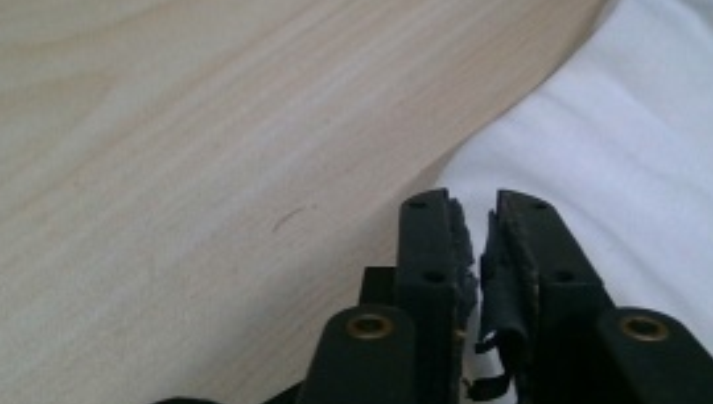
Q1. Are the camera and the sock seen at (709, 143) separated by more than 0.11 m? Write 1 for yes and 0 for no.
A1. 1

Q2. Which of the two, the spot at pixel (627, 289) or the spot at pixel (238, 157), is further from the camera?
A2. the spot at pixel (238, 157)

Q3. Give me the range from the camera to the spot at pixel (357, 180). (in m)
A3. around 0.147 m

Q4. If you measured from the camera, how much farther would the spot at pixel (233, 96) be than the spot at pixel (125, 307) (m)?
A4. around 0.026 m

Q5. I want to know how far the spot at pixel (202, 162) is from the camera. (in m)
A5. around 0.146 m

Q6. I want to know how far the spot at pixel (178, 9) is from the camera. (in m)
A6. around 0.166 m

